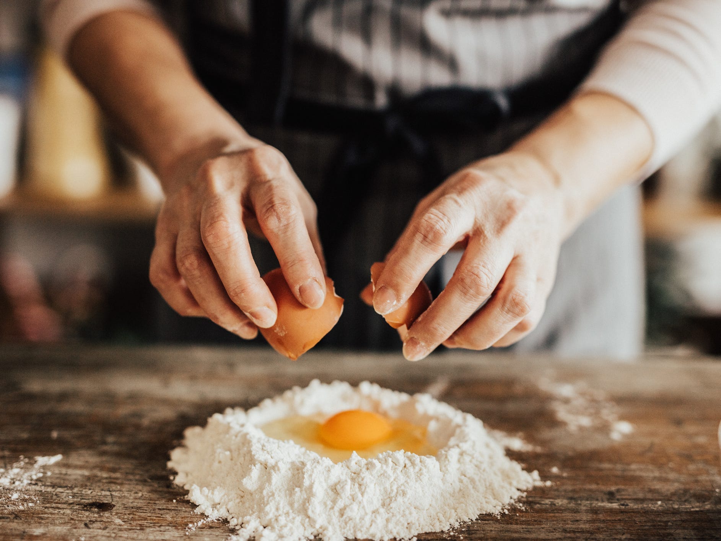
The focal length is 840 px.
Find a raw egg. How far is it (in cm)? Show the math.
Pixel: (351, 434)
Edge pixels: (260, 427), (436, 448)
Span in the image = sqrt((436 - 260)^2 + (448 - 427)^2) = 177 px
Actual span: about 9.9 cm
Depth = focal length * actual span / span in the image = 840 * 9.9 / 177 = 47.0 cm
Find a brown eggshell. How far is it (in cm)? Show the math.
Pixel: (299, 317)
Edge pixels: (293, 360), (326, 277)
Span in the image = sqrt((326 - 293)^2 + (360 - 277)^2) = 89 px
Actual span: about 4.6 cm
Depth = focal length * actual span / span in the image = 840 * 4.6 / 89 = 43.4 cm
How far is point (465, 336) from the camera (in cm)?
44.0
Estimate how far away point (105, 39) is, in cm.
55.5
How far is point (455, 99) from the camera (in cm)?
58.1
